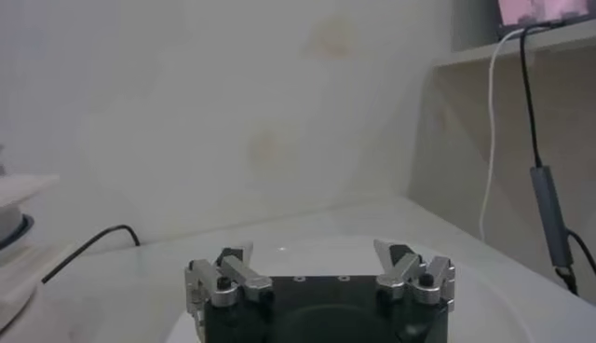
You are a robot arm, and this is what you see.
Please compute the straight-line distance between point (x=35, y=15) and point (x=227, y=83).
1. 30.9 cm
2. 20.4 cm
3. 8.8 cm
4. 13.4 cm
1
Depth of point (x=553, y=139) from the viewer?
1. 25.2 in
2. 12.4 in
1
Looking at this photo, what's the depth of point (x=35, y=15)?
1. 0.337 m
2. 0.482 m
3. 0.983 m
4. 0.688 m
2
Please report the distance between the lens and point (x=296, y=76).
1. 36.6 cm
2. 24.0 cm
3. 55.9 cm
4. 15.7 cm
3
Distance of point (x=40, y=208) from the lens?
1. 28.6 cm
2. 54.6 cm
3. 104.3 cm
2
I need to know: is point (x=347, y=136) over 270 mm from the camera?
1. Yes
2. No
1
